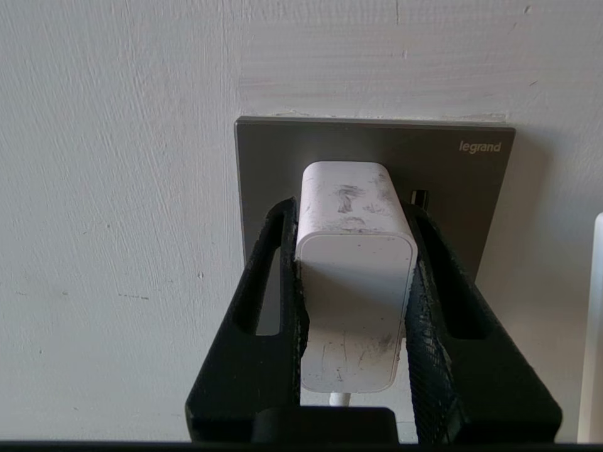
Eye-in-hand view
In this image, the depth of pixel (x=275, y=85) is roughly 128 millimetres.
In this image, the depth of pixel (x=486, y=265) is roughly 160 millimetres.
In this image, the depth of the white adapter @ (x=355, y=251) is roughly 96 millimetres.
